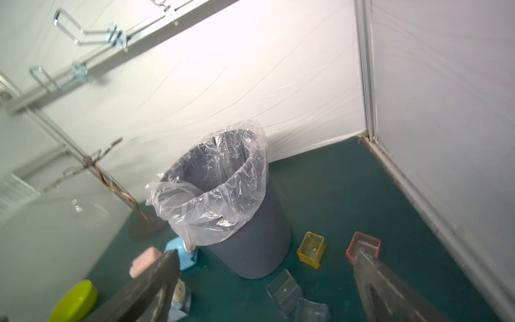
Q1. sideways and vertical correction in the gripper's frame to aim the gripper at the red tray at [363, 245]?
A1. 0.22 m right, then 0.26 m down.

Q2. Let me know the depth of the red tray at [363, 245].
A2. 0.41 m.

